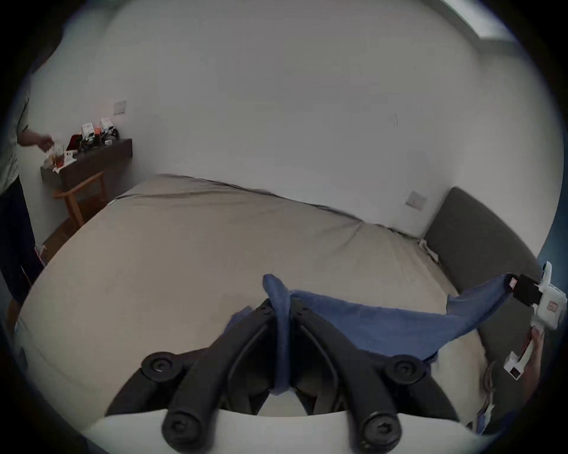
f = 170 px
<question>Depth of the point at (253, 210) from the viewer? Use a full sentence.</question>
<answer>Looking through the camera, the point at (253, 210) is about 30.1 in away.</answer>
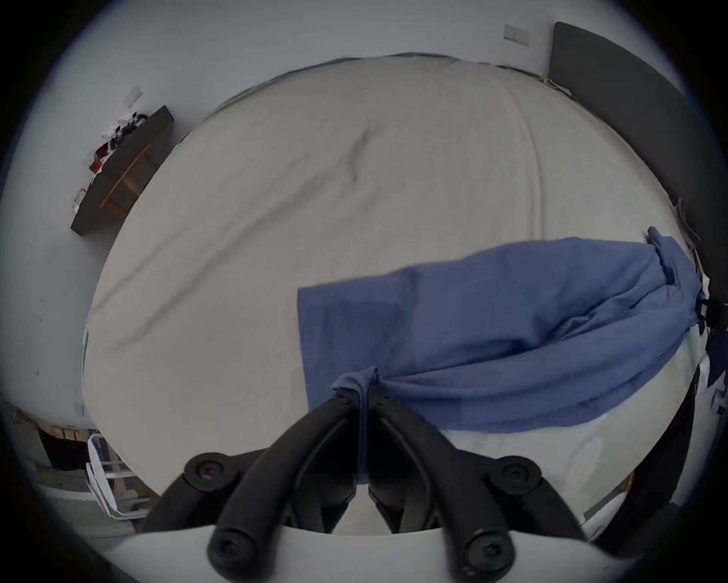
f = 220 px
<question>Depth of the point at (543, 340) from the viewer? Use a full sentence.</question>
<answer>Looking through the camera, the point at (543, 340) is about 4.8 in away.</answer>
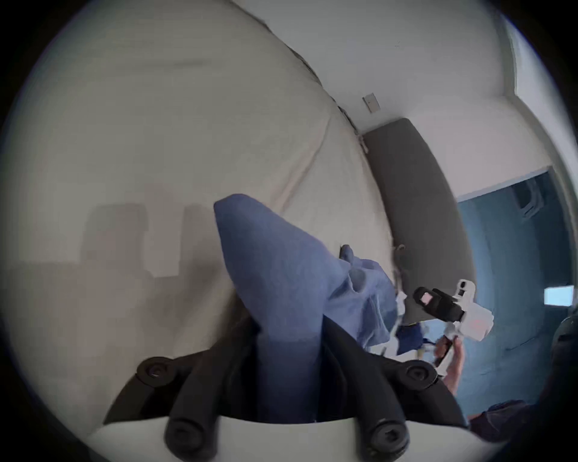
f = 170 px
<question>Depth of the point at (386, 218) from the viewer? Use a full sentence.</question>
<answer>Looking through the camera, the point at (386, 218) is about 37.7 in away.</answer>
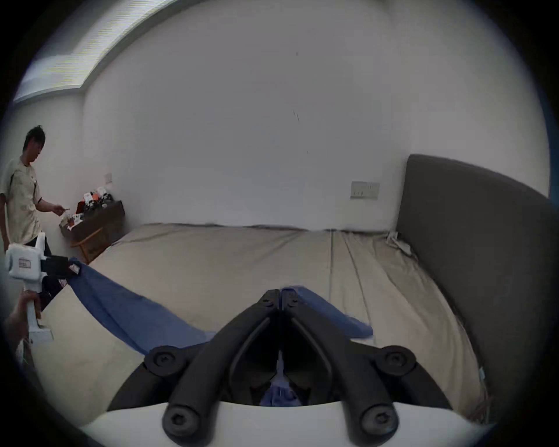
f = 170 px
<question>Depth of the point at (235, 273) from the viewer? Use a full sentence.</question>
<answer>Looking through the camera, the point at (235, 273) is about 25.3 in away.</answer>
